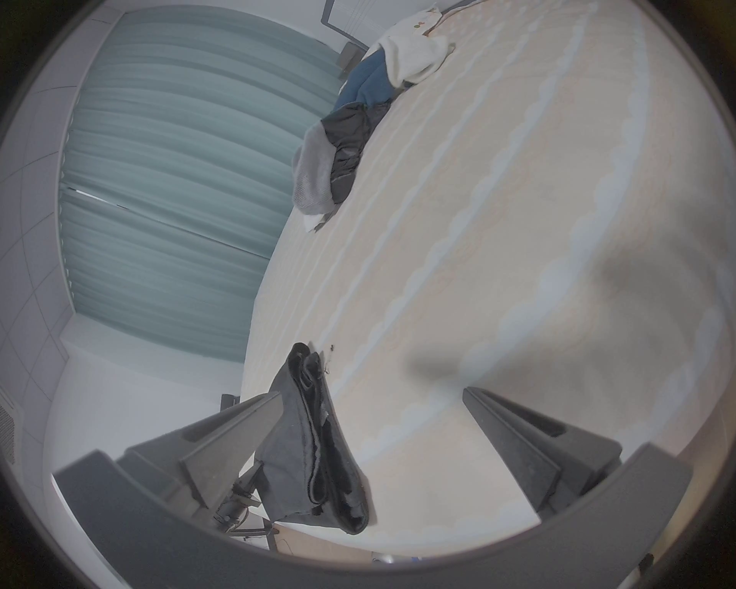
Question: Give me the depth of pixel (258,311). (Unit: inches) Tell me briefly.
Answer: Measured from the camera, pixel (258,311) is 39.4 in away.

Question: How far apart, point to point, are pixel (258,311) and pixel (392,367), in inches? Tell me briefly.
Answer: Measured in 3D, the distance from pixel (258,311) to pixel (392,367) is 41.5 in.

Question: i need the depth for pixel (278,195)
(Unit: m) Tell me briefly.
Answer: The z-distance from the camera to pixel (278,195) is 1.335 m.

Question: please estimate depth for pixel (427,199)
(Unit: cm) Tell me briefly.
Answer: Along the camera's viewing axis, pixel (427,199) is 16.1 cm out.

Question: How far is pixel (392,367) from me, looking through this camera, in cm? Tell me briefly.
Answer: Looking through the camera, pixel (392,367) is about 14.2 cm away.

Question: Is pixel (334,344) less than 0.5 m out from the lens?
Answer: Yes

